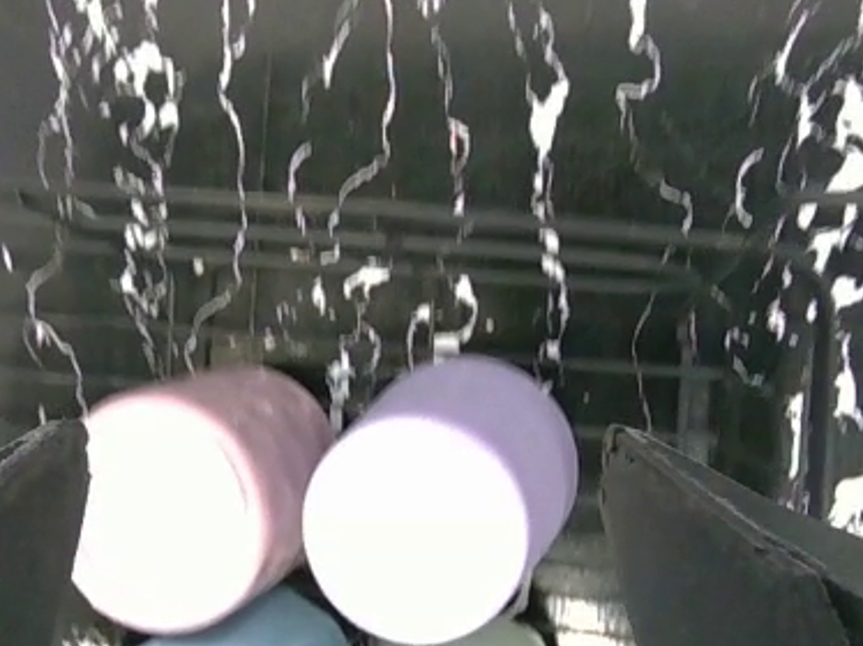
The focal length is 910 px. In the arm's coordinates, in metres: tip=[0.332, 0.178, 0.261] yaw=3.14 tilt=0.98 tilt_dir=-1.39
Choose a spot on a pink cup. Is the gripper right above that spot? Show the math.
Pink cup: pixel (204, 460)
Spot straight below the gripper: (434, 433)
Offset right in the picture ≈ -0.085 m
Offset up in the picture ≈ -0.010 m
Picture right, in the arm's axes = (cos(yaw), sin(yaw)) = (cos(3.14), sin(3.14)) = (-1.000, 0.002)
Picture up, in the arm's axes = (-sin(yaw), cos(yaw)) = (-0.002, -1.000)
Move = offset right × picture right + offset up × picture up = -0.085 × (-1.000, 0.002) + (-0.010) × (-0.002, -1.000) = (0.085, 0.010) m
Target = tip + move = (0.332, 0.178) + (0.085, 0.010) = (0.417, 0.188) m
Distance to move = √(0.085² + 0.010²) = 0.086 m
Lined up (within 0.02 m)? 0.086 ≥ 0.02, so no
